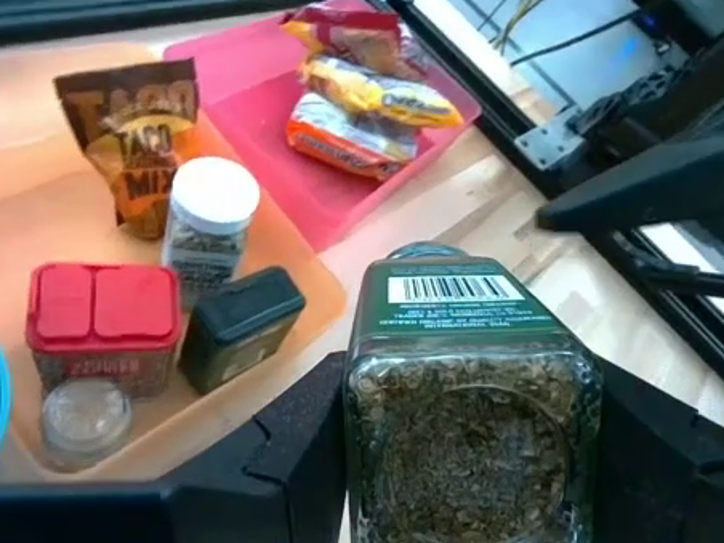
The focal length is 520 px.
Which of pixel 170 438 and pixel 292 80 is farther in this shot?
pixel 292 80

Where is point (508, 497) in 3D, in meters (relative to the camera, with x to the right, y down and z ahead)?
(0.024, 0.037, 0.082)

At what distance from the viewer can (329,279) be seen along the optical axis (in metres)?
0.33

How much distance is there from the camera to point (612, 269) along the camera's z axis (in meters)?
0.58

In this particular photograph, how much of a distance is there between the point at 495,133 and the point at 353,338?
575mm

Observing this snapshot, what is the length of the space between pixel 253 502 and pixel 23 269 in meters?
0.35

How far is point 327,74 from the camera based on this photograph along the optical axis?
45.9 centimetres

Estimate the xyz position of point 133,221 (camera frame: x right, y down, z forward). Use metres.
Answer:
(-0.153, -0.033, 0.365)

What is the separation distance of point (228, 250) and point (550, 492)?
0.25 m

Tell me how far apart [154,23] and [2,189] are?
234 mm

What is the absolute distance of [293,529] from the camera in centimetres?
6.2

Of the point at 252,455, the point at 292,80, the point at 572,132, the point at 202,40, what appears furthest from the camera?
the point at 572,132

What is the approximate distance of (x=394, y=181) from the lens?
43.4cm

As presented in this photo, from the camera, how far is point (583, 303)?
1.738ft

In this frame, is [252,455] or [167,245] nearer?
[252,455]

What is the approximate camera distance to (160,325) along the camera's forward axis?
0.867 feet

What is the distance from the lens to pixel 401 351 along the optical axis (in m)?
0.08
